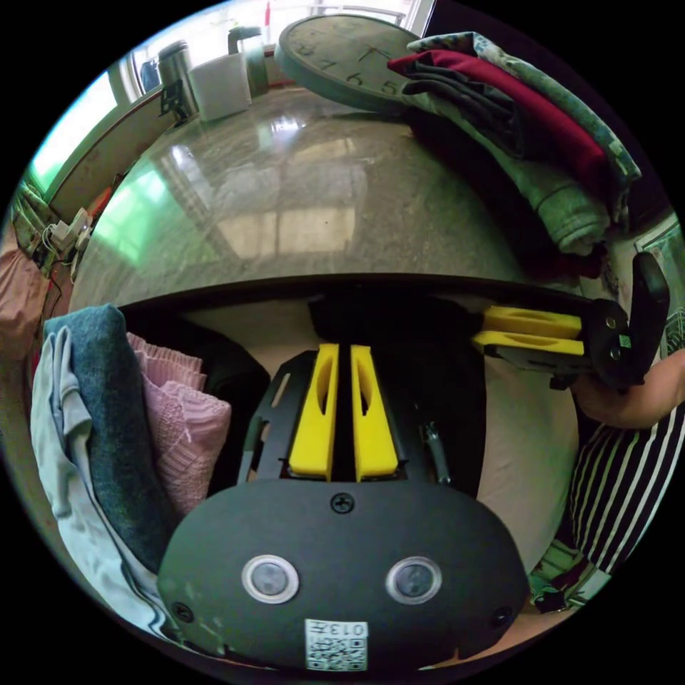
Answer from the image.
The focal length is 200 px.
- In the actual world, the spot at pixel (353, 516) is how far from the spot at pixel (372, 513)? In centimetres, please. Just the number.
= 0.5
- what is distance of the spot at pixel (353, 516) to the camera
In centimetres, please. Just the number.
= 4.2
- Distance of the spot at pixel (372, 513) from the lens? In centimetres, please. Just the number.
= 4.2
